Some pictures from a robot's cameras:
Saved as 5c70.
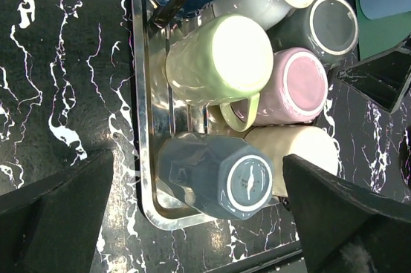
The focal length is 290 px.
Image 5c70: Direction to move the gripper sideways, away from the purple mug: left.
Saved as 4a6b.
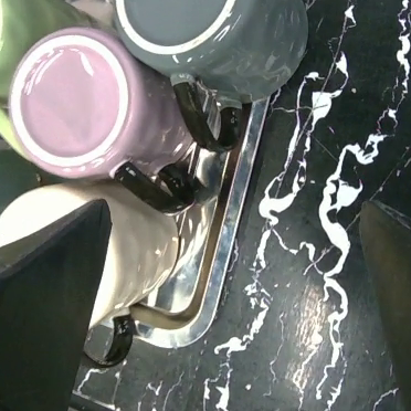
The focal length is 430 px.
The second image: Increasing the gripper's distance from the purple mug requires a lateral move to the right.
